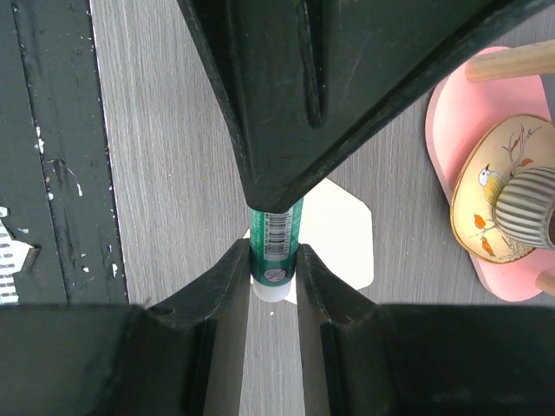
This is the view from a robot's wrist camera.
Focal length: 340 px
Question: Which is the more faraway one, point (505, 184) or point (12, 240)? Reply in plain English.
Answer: Point (505, 184), it's more distant.

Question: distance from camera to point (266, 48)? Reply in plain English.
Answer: The depth is 7.1 cm.

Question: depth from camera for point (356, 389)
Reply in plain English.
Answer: Its depth is about 5.0 cm.

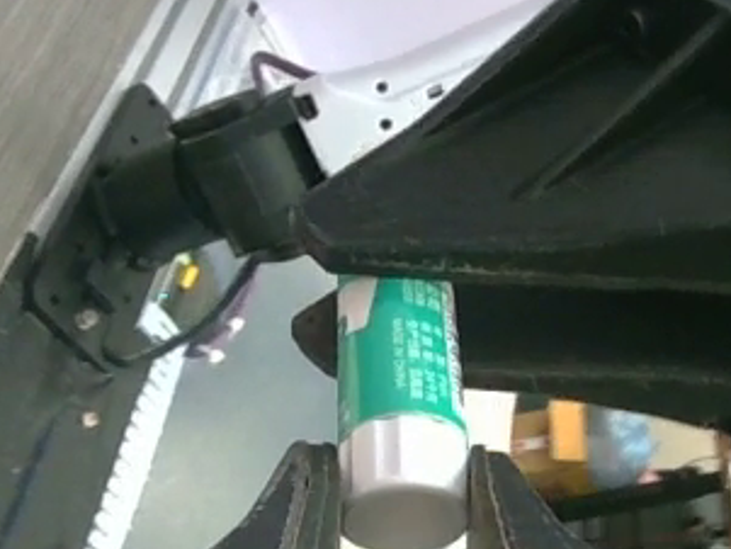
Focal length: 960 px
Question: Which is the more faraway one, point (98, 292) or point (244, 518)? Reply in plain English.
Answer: Point (98, 292), it's more distant.

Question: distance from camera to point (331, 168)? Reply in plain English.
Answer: The depth is 49.8 cm.

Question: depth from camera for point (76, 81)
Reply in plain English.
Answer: Its depth is about 58.6 cm.

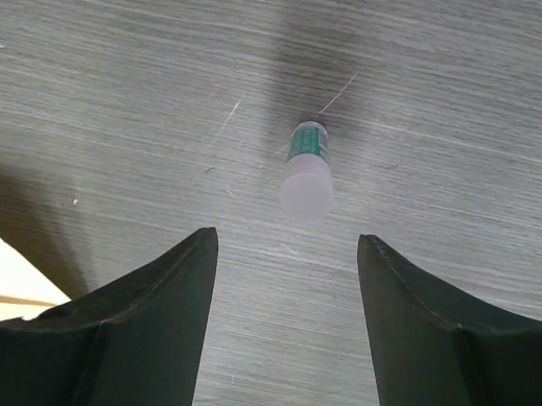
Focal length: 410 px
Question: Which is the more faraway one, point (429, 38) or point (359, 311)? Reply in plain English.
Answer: Point (359, 311), it's more distant.

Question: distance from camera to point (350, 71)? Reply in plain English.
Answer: The depth is 20.4 cm.

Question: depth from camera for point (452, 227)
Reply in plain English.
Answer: Its depth is about 23.1 cm.

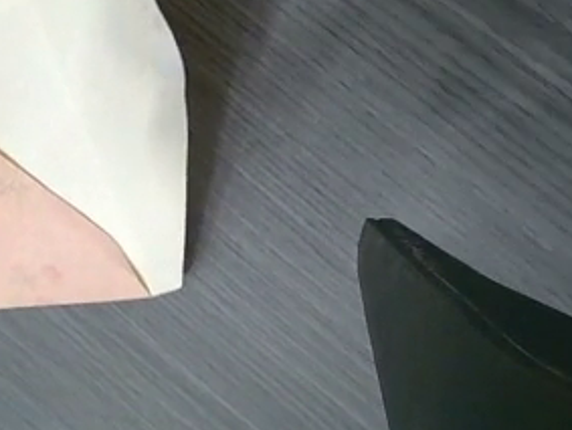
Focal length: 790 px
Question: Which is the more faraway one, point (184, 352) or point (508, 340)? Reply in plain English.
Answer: Point (184, 352), it's more distant.

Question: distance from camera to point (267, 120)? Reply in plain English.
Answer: The depth is 19.9 cm.

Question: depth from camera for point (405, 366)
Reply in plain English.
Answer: Its depth is about 12.6 cm.

